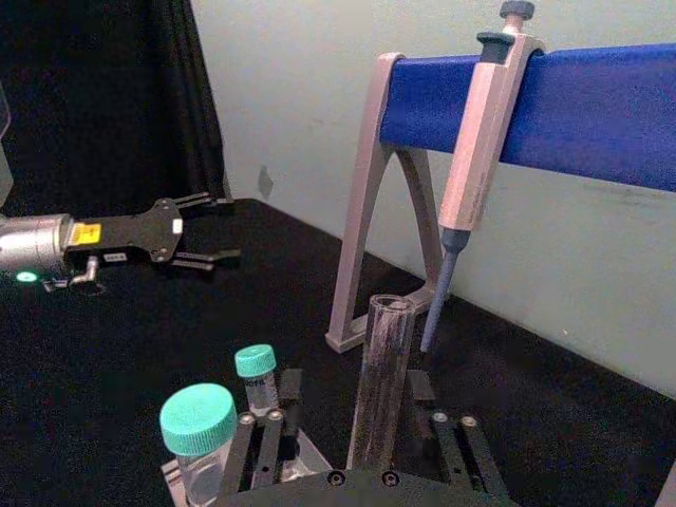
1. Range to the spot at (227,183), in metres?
1.005 m
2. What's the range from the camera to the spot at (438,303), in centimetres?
29.0 cm
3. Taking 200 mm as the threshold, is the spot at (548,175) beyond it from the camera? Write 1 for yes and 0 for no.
1
